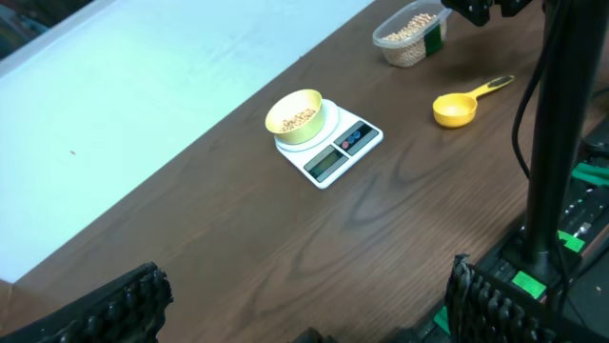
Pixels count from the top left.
- If the hand keeps moving straight where it points, how far until the fingertips are level with the green label at x=523, y=280?
- roughly 0.161 meters
- Tell me which way, left or right, the TCP should go for the green label at x=523, y=280.
- right
- Should the gripper go up or down in the onboard camera view so it's aimed squarely at the green label at x=523, y=280?
- down
